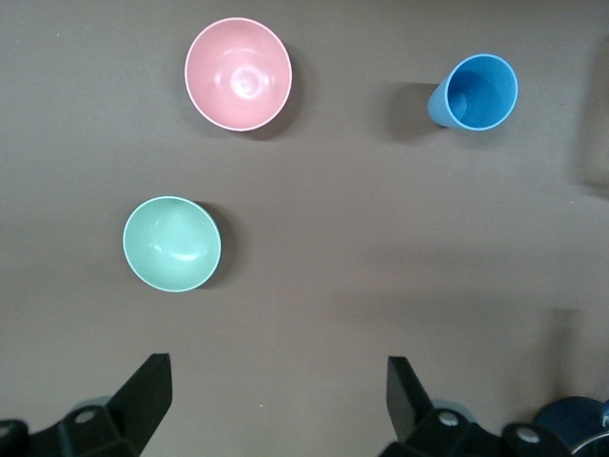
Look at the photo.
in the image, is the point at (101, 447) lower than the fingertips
Yes
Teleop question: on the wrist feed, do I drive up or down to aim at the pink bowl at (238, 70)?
Up
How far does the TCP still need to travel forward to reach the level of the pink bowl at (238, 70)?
36.5 cm
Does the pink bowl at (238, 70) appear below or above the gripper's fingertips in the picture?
Above
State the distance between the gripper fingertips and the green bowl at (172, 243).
43.3 cm
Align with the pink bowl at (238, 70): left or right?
Left
